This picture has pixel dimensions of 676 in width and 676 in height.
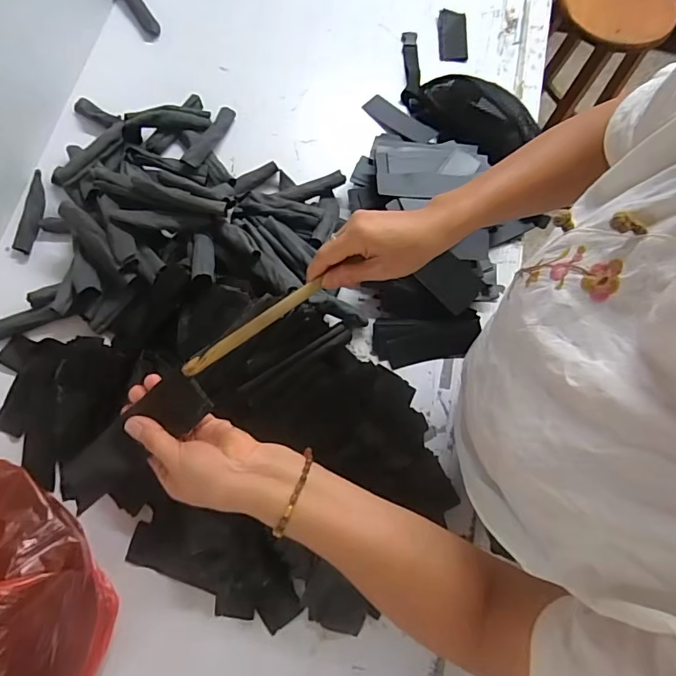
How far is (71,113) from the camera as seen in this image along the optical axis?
0.827 m

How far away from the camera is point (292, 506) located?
1.221 ft

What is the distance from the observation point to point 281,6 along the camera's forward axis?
0.882m

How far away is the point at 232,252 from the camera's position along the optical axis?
693mm

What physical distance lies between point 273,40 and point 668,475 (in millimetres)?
968

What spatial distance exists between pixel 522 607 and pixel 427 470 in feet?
0.905

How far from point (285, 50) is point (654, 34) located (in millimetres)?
964

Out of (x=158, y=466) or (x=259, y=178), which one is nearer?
(x=158, y=466)

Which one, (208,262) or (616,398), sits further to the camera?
(208,262)

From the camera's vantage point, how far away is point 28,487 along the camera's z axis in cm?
57.7

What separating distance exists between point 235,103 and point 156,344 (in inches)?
19.28

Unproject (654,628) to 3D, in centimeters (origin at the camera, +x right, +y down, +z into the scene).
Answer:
(13.8, 12.6, 22.6)

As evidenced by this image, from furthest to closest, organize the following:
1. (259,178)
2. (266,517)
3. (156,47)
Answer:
(156,47) → (259,178) → (266,517)

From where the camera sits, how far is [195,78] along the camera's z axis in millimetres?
850

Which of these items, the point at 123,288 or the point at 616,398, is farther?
the point at 123,288

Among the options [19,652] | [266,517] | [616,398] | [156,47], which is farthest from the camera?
[156,47]

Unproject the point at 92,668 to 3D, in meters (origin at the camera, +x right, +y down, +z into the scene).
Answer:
(-0.317, 0.420, 0.610)

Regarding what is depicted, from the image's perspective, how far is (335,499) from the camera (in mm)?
388

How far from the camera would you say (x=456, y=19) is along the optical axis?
3.004 ft

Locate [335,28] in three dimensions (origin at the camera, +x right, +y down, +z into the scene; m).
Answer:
(-0.007, -0.628, 0.886)

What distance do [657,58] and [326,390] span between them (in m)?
2.127

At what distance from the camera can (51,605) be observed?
1.749 ft

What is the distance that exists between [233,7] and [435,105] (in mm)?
470
